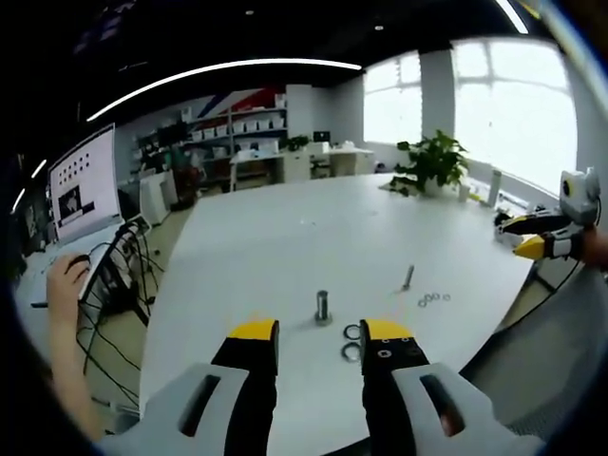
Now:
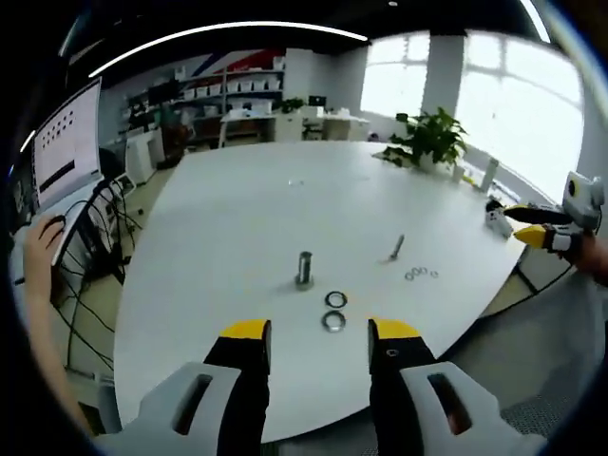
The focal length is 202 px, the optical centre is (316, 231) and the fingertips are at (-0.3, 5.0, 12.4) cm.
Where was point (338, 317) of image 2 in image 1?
[357, 348]
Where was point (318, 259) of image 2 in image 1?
[334, 296]
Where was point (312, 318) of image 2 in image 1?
[331, 351]
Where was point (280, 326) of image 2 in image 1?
[300, 359]
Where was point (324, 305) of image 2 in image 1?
[343, 338]
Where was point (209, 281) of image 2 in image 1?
[232, 321]
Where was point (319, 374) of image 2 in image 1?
[339, 401]
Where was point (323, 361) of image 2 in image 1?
[343, 389]
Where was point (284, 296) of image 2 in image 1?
[305, 332]
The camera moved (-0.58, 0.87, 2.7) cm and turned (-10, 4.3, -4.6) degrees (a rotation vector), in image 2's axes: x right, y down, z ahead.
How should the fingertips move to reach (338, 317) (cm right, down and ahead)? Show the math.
Same point in image 1: (357, 348)
Lens distortion: too large to triangulate
Depth ~ 28.1 cm
Right of the camera ~ 3.3 cm
Down from the camera ~ 12.9 cm
From the fingertips = (right, down, depth) - fingertips = (3.3, 12.9, 28.1) - (-0.3, 5.0, 12.4) = (3.6, 7.9, 15.7) cm
Between the fingers? no
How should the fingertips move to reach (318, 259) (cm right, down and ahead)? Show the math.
Same point in image 1: (334, 296)
Lens distortion: small
With the camera's turn undone = (334, 296) rotated by (10, -4.3, 4.6) degrees = (315, 259)
Disparity in x = 315 - 318 = -3 px, too small to triangulate
Depth ~ 37.3 cm
Right of the camera = (x - centre x) * depth / focal length = (318 - 316) * 37.3 / 202 = 0.4 cm
Down from the camera = (y - centre y) * depth / focal length = (259 - 231) * 37.3 / 202 = 5.2 cm
From the fingertips = (right, down, depth) - fingertips = (0.4, 5.2, 37.3) - (-0.3, 5.0, 12.4) = (0.7, 0.2, 24.9) cm
Between the fingers? no
